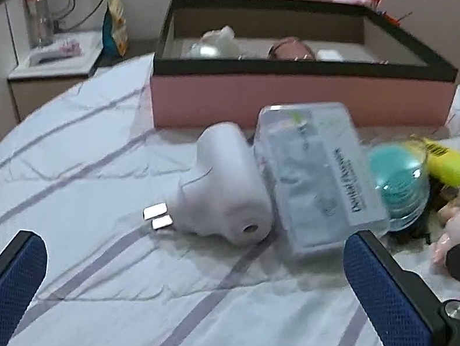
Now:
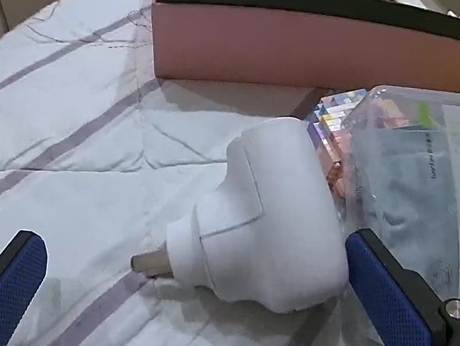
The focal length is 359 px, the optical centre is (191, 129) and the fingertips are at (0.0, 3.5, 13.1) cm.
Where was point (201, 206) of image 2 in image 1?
[183, 177]
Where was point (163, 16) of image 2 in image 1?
[159, 84]
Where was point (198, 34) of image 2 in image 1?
[181, 95]
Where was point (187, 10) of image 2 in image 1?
[174, 80]
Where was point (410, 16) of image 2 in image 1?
[328, 68]
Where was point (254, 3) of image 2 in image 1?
[218, 72]
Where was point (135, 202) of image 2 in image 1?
[144, 192]
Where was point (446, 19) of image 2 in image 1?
[360, 65]
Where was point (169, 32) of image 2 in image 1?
[163, 94]
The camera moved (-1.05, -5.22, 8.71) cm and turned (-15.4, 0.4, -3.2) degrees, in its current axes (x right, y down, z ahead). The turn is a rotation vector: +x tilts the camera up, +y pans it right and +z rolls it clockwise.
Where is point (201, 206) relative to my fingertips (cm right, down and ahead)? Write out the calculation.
In image 1: (183, 177)
Lens distortion: small
Corrected for the turn = (183, 177) rotated by (15.4, -0.4, 3.2) degrees = (181, 79)
Shift in y = 79 - 206 = -127 px
Pixels from centre = 79 - 129 = -50 px
Depth = (focal length × move down - pixels from centre × move ahead) / shift = (359 × (-5.22) - (-50) × 8.71) / (-127) = (-1873.98 - (-435.5)) / (-127) = -1438.48 / (-127) = 11.3 cm
Right of the camera = (x - centre x) × depth / focal length = (201 - 191) × 11.3 / 359 = 0.3 cm
Down from the camera = (y - centre y) × depth / focal length = (206 - 129) × 11.3 / 359 = 2.4 cm
Offset = (right, down, depth) - fingertips = (0.3, 2.4, 11.3) - (0.0, 3.5, 13.1) = (0.3, -1.1, -1.8) cm
Would closing now pinch that exact spot? maybe
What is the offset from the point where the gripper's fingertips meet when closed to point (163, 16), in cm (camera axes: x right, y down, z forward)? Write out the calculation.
In image 1: (159, 84)
Lens distortion: too large to triangulate
Estimated depth ≈ 16.5 cm
Right of the camera ≈ -1.3 cm
Down from the camera ≈ -5.4 cm
Offset = (right, down, depth) - fingertips = (-1.3, -5.4, 16.5) - (0.0, 3.5, 13.1) = (-1.3, -8.9, 3.4) cm
Would closing now pinch that exact spot? no
